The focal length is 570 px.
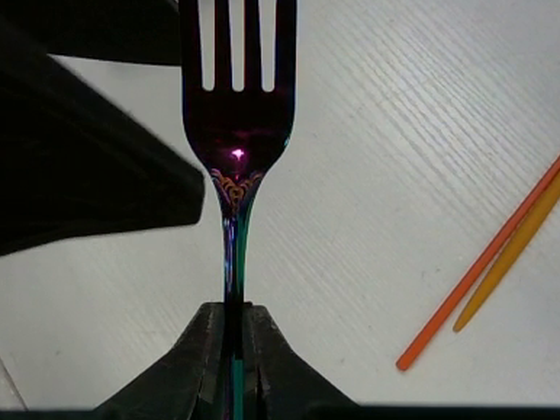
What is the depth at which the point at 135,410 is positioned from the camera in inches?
2.94

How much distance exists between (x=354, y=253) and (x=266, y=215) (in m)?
0.06

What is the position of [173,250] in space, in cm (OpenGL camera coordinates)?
(-7.0, -2.6, -36.8)

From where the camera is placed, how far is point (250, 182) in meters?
0.14

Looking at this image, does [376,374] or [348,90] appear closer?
[376,374]

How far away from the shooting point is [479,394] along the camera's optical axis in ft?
1.01

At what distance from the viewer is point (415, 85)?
1.150 ft

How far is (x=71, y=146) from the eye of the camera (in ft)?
0.31

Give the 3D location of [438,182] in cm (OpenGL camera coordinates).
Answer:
(9.0, 1.5, -33.6)

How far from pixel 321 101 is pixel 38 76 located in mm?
291

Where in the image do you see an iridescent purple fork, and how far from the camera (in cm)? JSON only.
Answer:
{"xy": [238, 106], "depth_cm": 13.3}

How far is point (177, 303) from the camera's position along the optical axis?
1.183 feet

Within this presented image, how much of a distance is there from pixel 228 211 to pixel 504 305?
22.9cm

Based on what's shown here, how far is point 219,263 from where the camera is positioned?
35.9 cm

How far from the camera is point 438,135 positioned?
1.120 feet

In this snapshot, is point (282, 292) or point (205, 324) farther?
point (282, 292)

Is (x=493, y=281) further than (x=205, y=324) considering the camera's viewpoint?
Yes

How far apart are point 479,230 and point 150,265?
0.20m
